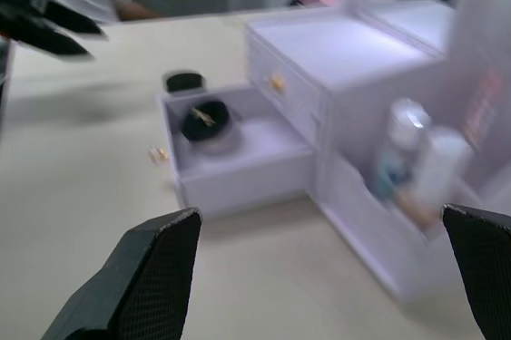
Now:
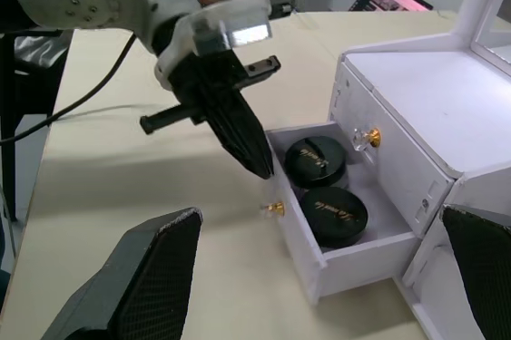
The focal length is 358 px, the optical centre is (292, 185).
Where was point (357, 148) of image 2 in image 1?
[268, 98]
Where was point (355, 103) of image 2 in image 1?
[264, 64]
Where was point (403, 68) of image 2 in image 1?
[298, 33]
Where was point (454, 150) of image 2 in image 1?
[329, 77]
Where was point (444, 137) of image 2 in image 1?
[323, 70]
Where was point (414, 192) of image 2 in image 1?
[310, 117]
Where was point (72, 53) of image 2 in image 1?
[17, 66]
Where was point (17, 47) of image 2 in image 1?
out of view
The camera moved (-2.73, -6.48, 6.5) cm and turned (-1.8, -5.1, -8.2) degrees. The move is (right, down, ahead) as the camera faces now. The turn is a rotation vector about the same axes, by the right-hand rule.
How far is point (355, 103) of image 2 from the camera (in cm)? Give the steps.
Match in image 1: (264, 64)
Lens distortion: small
Without the rotation = (264, 64) rotated by (1.8, 5.1, 8.2) degrees = (314, 51)
Parallax in y = 51 - 103 = -52 px
Pixels from centre = 51 - 185 = -134 px
Depth = (focal length * move down - pixels from centre * move ahead) / parallax = (358 * (-6.48) - (-134) * 6.5) / (-52) = (-2319.84 - (-871)) / (-52) = -1448.84 / (-52) = 27.9 cm
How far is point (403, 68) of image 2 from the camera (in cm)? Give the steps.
Match in image 1: (298, 33)
Lens distortion: small
Without the rotation = (298, 33) rotated by (1.8, 5.1, 8.2) degrees = (353, 23)
Parallax in x = 353 - 403 = -50 px
Pixels from centre = 353 - 292 = 61 px
Depth = (focal length * move right - pixels from centre * move ahead) / parallax = (358 * (-2.73) - 61 * 6.5) / (-50) = (-977.34 - 396.5) / (-50) = -1373.84 / (-50) = 27.5 cm
